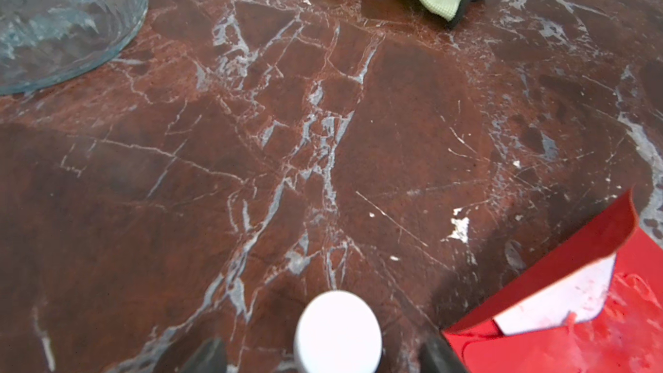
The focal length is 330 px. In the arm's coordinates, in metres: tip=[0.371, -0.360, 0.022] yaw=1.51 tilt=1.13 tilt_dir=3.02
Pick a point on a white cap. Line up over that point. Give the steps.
White cap: at (338, 349)
Going straight down, the gripper lands at: (322, 354)
Error right in the picture: about 0.003 m
Error up in the picture: about -0.001 m
Picture right, in the arm's axes = (cos(yaw), sin(yaw)) = (cos(1.51), sin(1.51)) = (0.061, 0.998)
Picture up, in the arm's axes = (-sin(yaw), cos(yaw)) = (-0.998, 0.061)
Move = error right * picture right + error up * picture up = 0.003 * (0.061, 0.998) + (-0.001) * (-0.998, 0.061) = (0.001, 0.003) m
Goal = tip + move = (0.371, -0.360) + (0.001, 0.003) = (0.372, -0.357) m
Distance to move = sqrt(0.001^2 + 0.003^2) = 0.003 m
Already lined up (within 0.02 m)? 0.003 < 0.02, so yes
